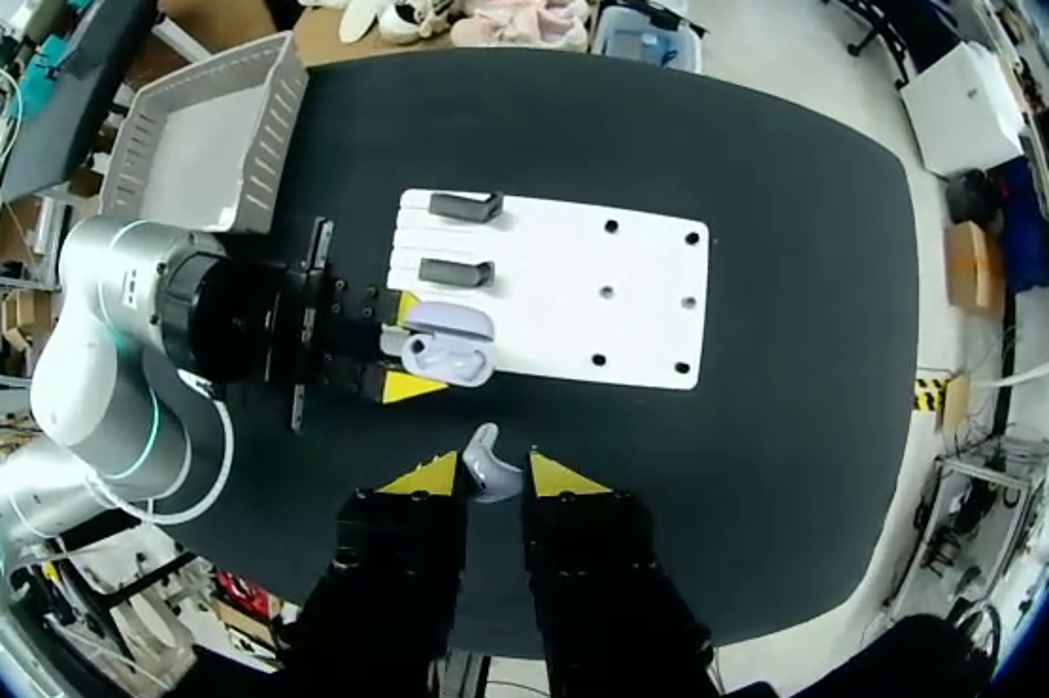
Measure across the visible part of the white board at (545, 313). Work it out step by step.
Actual span ≈ 15.7 cm
Edge pixels: (539, 374), (558, 203)
Apparent span = √((558 − 539)² + (374 − 203)²) = 172 px
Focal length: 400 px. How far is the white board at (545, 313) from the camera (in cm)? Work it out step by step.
Distance = focal length × actual span ÷ apparent span = 400 × 15.7 ÷ 172 = 36.5 cm
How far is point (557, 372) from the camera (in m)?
0.35
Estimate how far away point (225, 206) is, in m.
0.41
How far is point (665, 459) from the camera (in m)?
0.34
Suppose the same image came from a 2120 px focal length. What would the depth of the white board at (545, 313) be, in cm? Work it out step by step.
Distance = focal length × actual span ÷ apparent span = 2120 × 15.7 ÷ 172 = 193.5 cm
